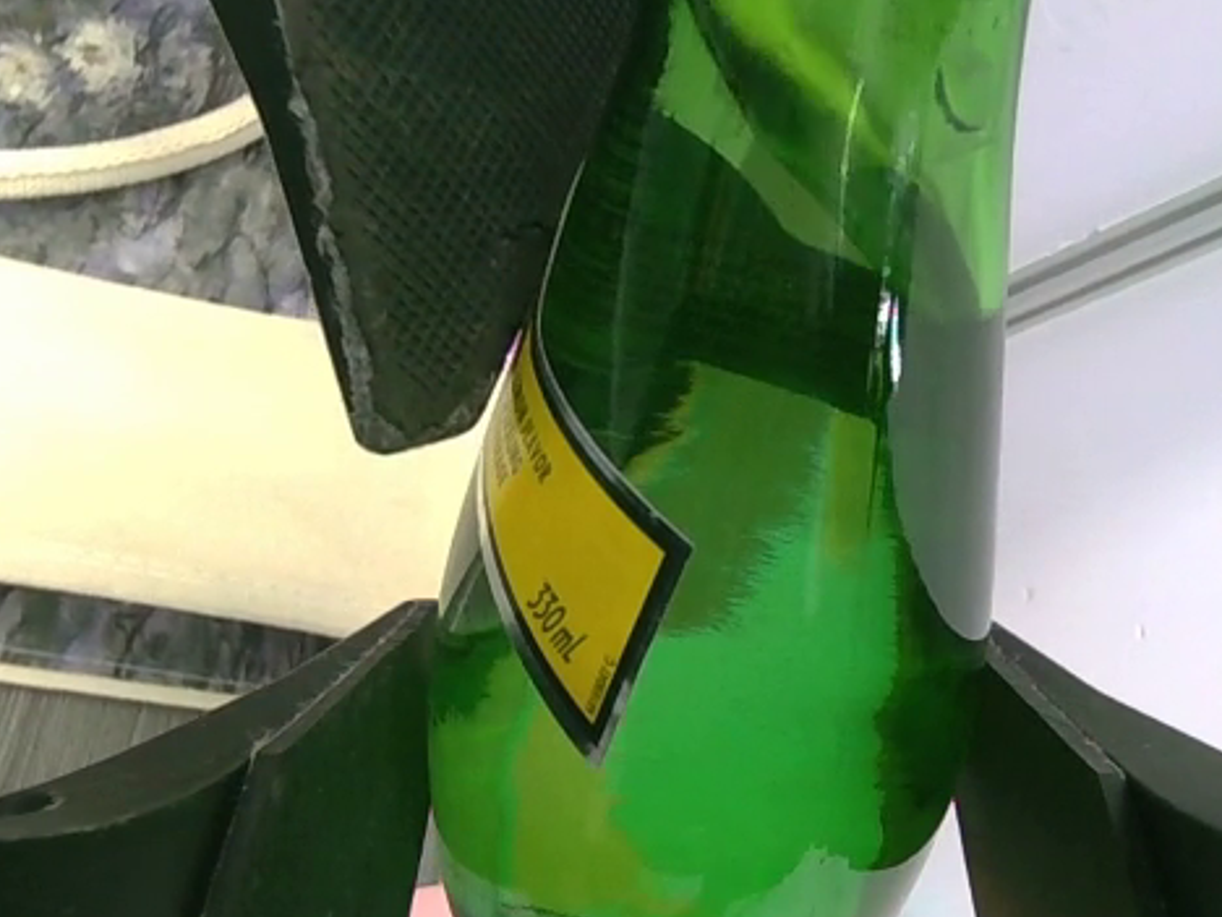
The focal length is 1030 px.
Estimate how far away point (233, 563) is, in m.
0.27
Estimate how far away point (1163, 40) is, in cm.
53.2
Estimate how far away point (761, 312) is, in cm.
8.7
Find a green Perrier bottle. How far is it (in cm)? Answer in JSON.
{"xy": [714, 636], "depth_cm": 9.7}
